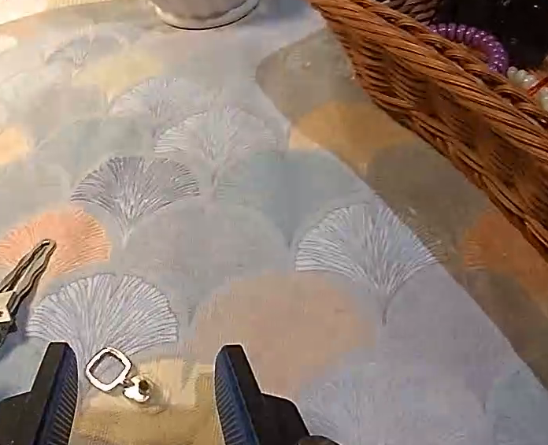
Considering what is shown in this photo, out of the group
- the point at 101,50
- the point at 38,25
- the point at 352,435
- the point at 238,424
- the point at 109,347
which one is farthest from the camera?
the point at 38,25

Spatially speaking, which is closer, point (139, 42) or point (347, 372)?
point (347, 372)

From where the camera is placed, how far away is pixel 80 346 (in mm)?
156

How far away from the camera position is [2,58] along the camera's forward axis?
30.8 centimetres

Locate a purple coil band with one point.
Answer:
[476, 41]

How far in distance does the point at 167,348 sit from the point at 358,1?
0.481 feet

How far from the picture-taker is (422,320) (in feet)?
0.52

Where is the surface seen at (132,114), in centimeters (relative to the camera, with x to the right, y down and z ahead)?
(-7.3, -5.7, 24.3)

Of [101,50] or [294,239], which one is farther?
[101,50]

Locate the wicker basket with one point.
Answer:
(543,183)

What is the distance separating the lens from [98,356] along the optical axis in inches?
6.03

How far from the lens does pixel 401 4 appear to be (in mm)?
242

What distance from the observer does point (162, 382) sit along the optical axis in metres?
0.15

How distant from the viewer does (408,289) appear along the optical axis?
16.7 centimetres

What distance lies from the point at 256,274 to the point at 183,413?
5.7 cm

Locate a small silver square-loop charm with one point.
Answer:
(118, 376)

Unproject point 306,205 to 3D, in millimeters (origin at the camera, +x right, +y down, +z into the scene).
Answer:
(13, -7, 195)

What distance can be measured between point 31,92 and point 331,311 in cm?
23.1

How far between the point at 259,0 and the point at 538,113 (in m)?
0.24

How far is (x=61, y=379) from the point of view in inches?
3.67
